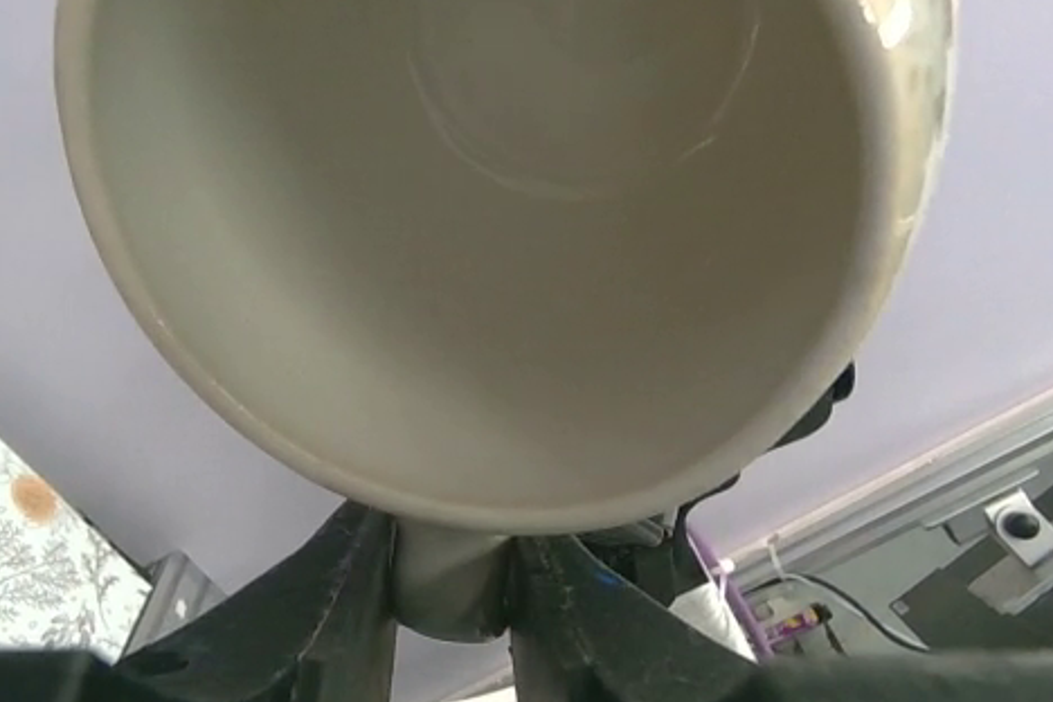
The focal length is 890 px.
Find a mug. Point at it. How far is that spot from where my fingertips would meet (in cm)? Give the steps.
Where the fingertips would meet: at (451, 499), depth ≈ 14.9 cm
Mug: at (500, 165), depth ≈ 13.1 cm
Ahead = object depth - fingertip depth = 13.1 - 14.9 = -1.8 cm
Right of the fingertips ≈ 0.7 cm
Down from the fingertips ≈ -5.2 cm
Straight-line distance = √(ahead² + right² + down²) = √((-1.8)² + 0.7² + (-5.2)²) = 5.5 cm
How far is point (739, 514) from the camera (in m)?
0.79
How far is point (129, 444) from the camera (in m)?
0.74
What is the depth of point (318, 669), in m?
0.07
